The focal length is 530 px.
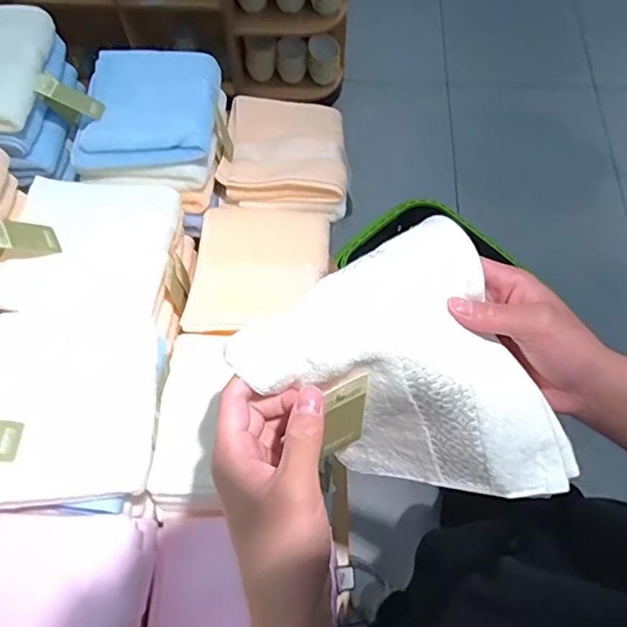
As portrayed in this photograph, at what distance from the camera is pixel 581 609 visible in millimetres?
306

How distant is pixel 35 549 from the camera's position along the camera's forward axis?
472 mm

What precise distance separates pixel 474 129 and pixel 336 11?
73.9 centimetres

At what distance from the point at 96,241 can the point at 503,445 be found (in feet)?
1.737

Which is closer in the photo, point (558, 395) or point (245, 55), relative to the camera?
point (558, 395)

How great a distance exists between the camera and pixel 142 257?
2.045ft

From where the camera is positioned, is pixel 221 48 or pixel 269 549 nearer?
pixel 269 549

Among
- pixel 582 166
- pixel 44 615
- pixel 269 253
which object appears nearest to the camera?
pixel 44 615

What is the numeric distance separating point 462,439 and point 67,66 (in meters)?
0.712

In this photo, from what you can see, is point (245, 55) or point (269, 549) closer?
point (269, 549)

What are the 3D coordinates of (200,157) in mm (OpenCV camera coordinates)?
(-139, -191, 649)

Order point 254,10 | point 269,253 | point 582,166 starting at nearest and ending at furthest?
point 269,253
point 254,10
point 582,166

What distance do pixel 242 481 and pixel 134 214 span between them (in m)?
0.473

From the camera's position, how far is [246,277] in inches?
25.88

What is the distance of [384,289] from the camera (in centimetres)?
35.2

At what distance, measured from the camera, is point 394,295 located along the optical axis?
351 millimetres

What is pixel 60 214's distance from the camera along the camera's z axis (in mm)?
646

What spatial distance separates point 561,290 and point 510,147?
69.8 centimetres

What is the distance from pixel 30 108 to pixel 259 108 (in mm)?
310

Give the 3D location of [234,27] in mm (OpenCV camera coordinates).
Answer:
(-264, -957, 1774)

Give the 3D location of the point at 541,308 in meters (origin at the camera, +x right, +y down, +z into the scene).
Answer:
(0.149, -0.004, 0.348)

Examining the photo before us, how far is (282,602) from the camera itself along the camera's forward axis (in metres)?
0.275

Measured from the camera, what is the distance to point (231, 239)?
0.691m
